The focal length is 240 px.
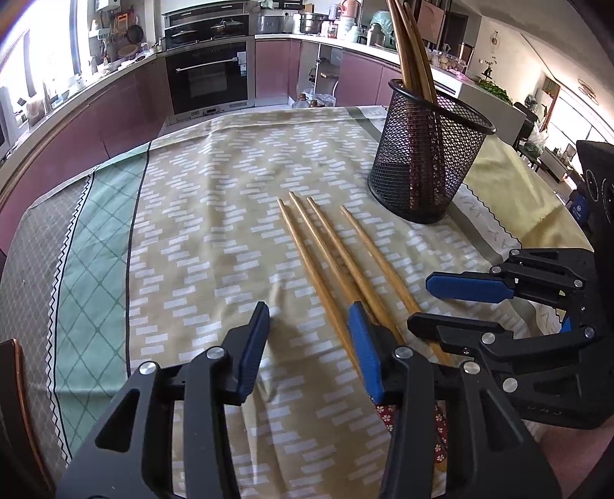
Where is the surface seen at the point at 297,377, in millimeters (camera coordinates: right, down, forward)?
(-5, 66, 108)

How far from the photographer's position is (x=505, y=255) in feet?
0.55

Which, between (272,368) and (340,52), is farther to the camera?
(340,52)

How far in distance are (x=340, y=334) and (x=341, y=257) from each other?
51 millimetres

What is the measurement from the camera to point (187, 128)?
0.24m

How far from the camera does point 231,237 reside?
158mm

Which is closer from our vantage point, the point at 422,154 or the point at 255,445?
the point at 255,445

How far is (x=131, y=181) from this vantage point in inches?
7.42

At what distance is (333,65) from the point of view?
123.7 cm

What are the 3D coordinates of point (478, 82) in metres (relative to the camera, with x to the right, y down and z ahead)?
(1.743, -1.702, 1.470)

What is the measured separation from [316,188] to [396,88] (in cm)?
10.6

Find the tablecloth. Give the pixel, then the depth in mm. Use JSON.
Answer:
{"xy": [192, 230], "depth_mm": 158}

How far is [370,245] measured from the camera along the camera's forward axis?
16.2 cm

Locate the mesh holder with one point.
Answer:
(426, 154)

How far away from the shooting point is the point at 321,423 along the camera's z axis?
9.4 centimetres

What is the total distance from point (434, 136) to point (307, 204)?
108 mm

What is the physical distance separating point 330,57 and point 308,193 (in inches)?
63.55

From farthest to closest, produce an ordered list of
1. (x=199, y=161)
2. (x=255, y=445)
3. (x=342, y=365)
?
1. (x=199, y=161)
2. (x=342, y=365)
3. (x=255, y=445)

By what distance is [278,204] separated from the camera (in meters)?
0.18
